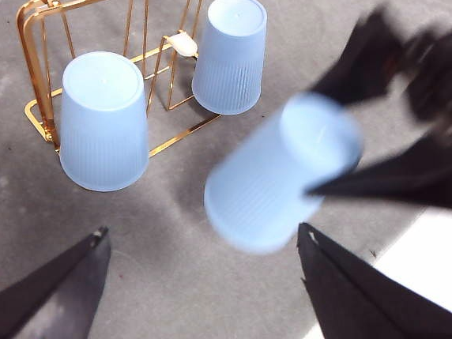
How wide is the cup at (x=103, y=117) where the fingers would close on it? 2.6 inches.
